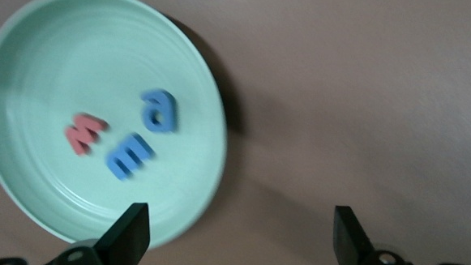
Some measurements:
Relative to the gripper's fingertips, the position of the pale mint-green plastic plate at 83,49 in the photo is higher.
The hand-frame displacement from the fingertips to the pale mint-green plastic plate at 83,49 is 0.132 meters to the left, 0.096 meters up and 0.093 meters forward.
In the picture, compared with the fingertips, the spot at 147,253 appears lower.
